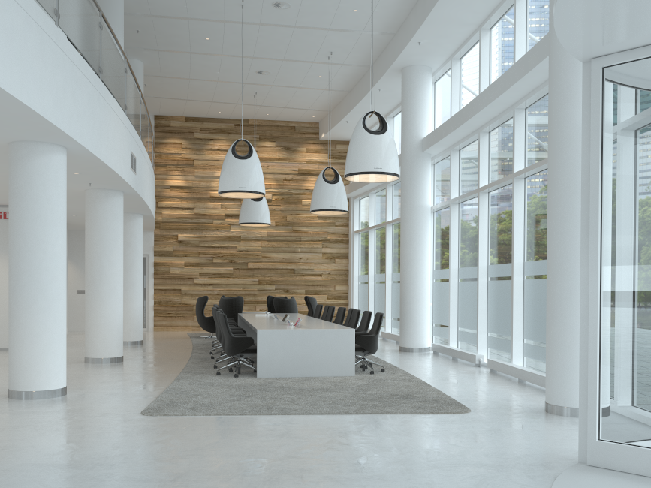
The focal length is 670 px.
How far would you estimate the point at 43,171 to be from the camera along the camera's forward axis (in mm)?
8174

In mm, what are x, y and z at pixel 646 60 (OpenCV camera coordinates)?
(2338, -1330, 4926)

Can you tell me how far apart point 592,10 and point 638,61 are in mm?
889

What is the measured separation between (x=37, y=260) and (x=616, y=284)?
6440mm

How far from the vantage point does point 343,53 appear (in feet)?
50.9

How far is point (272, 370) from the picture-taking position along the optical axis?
9897 mm

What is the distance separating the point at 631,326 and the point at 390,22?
1022 cm

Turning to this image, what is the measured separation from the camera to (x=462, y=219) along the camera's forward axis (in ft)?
44.1

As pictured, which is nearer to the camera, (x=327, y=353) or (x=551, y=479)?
(x=551, y=479)

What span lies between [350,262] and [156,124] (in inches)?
292

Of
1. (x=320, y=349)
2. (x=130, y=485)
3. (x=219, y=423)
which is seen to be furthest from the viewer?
(x=320, y=349)

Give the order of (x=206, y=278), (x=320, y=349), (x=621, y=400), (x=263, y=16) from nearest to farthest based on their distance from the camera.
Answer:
(x=621, y=400)
(x=320, y=349)
(x=263, y=16)
(x=206, y=278)

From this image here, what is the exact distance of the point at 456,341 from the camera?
1353 cm

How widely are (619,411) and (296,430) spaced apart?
113 inches

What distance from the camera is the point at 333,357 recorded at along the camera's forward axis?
10.1 m

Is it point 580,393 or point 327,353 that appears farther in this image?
point 327,353

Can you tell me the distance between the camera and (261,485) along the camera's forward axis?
4.46 m

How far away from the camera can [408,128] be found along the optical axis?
14520 mm

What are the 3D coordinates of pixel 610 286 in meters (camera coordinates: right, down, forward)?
(2.15, 0.32, 4.99)

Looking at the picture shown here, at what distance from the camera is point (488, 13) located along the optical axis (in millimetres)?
11852

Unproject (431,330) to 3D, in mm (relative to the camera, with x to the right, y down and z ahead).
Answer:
(2424, 1985, 15100)

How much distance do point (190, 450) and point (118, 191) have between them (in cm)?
766

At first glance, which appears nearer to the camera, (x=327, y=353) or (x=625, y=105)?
(x=625, y=105)
